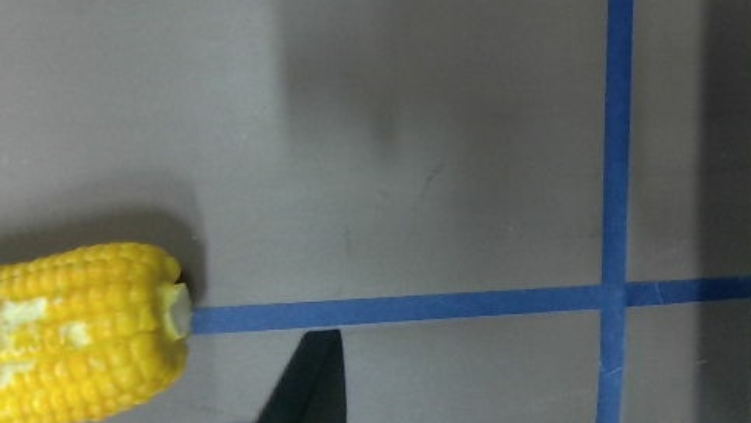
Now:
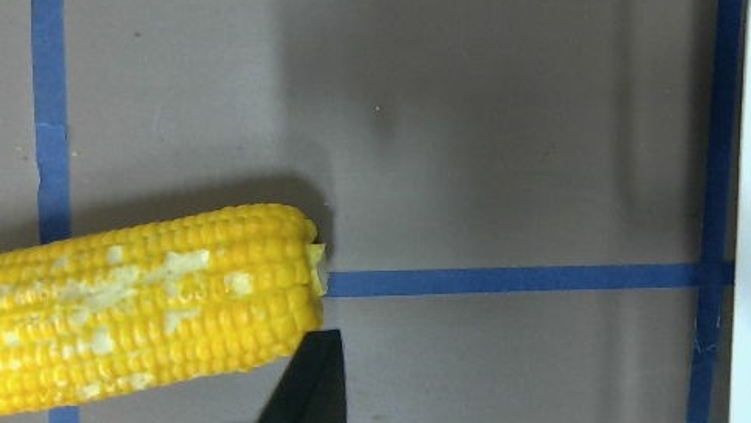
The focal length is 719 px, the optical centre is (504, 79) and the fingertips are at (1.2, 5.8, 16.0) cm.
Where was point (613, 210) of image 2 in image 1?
[506, 234]
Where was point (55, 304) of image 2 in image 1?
out of view
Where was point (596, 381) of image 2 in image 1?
[497, 409]
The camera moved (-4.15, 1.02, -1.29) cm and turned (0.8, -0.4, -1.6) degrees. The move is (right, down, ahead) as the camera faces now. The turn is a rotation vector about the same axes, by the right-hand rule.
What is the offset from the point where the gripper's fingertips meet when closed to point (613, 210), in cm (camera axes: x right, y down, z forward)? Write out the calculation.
In image 1: (506, 234)
Lens distortion: small
Without the rotation = (506, 234) rotated by (-0.8, 0.4, 1.6) degrees = (507, 245)
Shift in x = 507 - 613 = -106 px
Pixels from centre = 507 - 504 = 3 px
Depth = (focal length * move right - pixels from centre * move ahead) / shift = (719 * (-4.15) - 3 * (-1.29)) / (-106) = (-2983.85 - (-3.87)) / (-106) = -2979.98 / (-106) = 28.1 cm
Right of the camera = (x - centre x) * depth / focal length = (613 - 504) * 28.1 / 719 = 4.3 cm
Down from the camera = (y - centre y) * depth / focal length = (210 - 79) * 28.1 / 719 = 5.1 cm
Offset = (right, down, depth) - fingertips = (4.3, 5.1, 28.1) - (1.2, 5.8, 16.0) = (3.1, -0.7, 12.1) cm
If I closed now, would that point be between the fingertips? no
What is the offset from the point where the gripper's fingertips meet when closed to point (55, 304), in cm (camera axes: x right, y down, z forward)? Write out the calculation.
In image 1: out of view, so can't triangulate
Depth by eye: about 20.5 cm
Right of the camera = (x - centre x) * depth / focal length = (55 - 504) * 20.5 / 719 = -12.8 cm
Down from the camera = (y - centre y) * depth / focal length = (304 - 79) * 20.5 / 719 = 6.4 cm
Offset = (right, down, depth) - fingertips = (-12.8, 6.4, 20.5) - (1.2, 5.8, 16.0) = (-14.0, 0.6, 4.5) cm
If I closed now, would that point be between the fingertips? no
